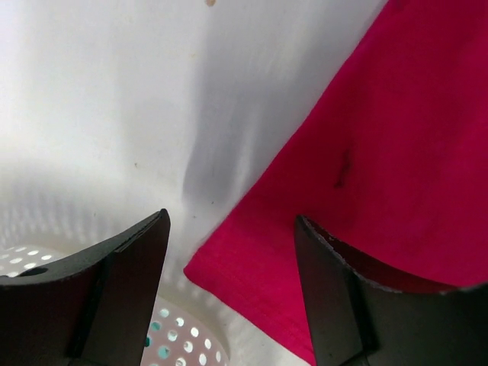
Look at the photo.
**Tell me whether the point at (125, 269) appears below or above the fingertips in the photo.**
below

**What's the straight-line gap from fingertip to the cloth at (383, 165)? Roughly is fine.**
about 3 inches

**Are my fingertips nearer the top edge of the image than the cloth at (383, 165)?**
no

